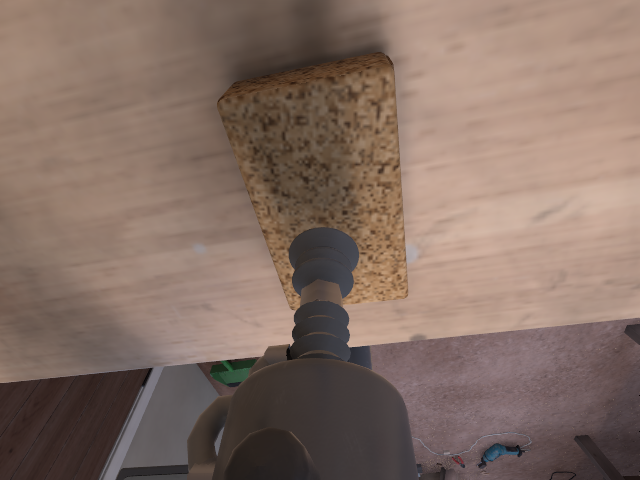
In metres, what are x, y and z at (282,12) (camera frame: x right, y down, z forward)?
(-0.014, -0.083, 0.129)

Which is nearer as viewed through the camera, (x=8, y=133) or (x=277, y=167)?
(x=277, y=167)

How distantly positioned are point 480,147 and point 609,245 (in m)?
0.098

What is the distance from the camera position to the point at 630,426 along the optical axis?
2050 mm

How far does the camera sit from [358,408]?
6.3 centimetres

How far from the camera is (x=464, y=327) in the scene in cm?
23.2

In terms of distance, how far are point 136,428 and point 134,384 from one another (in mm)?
157

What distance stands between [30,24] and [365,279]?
170 millimetres

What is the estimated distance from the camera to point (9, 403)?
0.922m

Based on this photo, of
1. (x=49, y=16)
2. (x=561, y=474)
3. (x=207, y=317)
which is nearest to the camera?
(x=49, y=16)

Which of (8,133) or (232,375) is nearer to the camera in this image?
(8,133)

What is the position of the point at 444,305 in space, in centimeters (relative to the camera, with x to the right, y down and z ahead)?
(7.8, 4.1, 22.0)

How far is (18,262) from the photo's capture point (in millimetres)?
210

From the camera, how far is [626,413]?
6.443ft

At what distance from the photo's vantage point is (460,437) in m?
2.200

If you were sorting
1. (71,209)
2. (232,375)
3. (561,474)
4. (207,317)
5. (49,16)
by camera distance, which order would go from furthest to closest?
(561,474) > (232,375) > (207,317) > (71,209) > (49,16)

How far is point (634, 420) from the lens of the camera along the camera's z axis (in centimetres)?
200.7

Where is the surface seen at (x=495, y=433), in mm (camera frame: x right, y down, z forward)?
(1075, 1186, 2158)

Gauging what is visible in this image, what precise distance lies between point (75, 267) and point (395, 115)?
203mm

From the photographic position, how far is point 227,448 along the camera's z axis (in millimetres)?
63

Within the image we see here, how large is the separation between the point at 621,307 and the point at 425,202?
0.493ft

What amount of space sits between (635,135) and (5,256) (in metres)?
0.330

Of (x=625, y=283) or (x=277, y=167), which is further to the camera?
(x=625, y=283)
